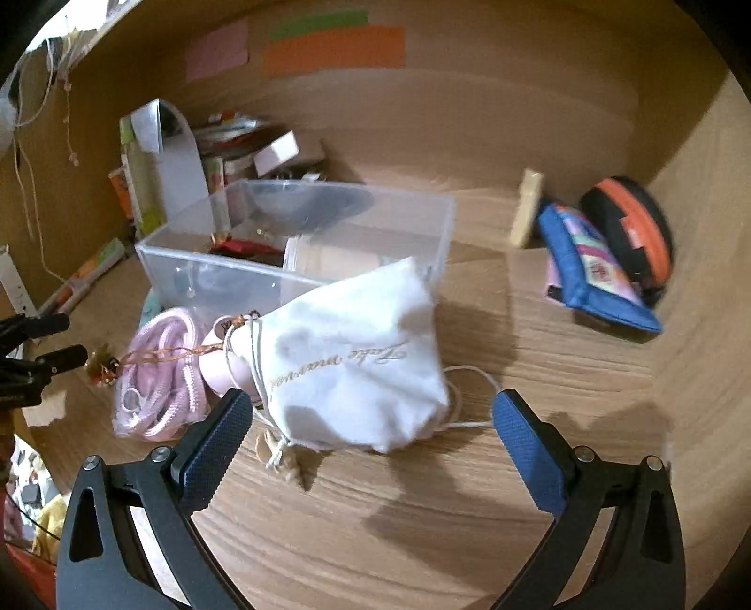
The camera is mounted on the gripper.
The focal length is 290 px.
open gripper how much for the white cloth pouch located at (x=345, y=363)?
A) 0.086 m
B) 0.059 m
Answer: A) 0.086 m
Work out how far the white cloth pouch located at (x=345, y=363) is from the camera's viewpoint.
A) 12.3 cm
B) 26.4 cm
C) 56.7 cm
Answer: A) 12.3 cm
